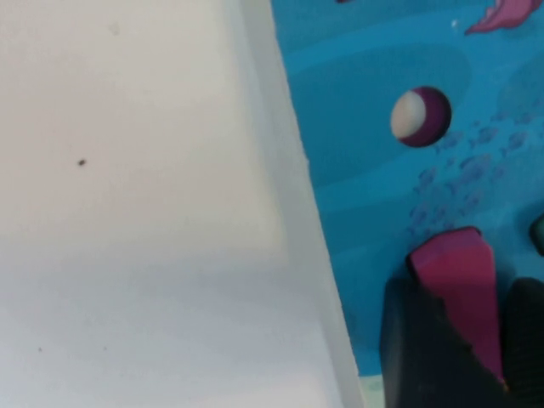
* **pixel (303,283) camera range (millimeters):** 125
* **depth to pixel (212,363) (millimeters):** 129
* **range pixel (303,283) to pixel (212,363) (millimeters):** 31
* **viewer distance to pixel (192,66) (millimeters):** 111
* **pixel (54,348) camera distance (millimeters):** 127
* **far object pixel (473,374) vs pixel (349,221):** pixel (349,221)
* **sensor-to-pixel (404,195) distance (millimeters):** 113
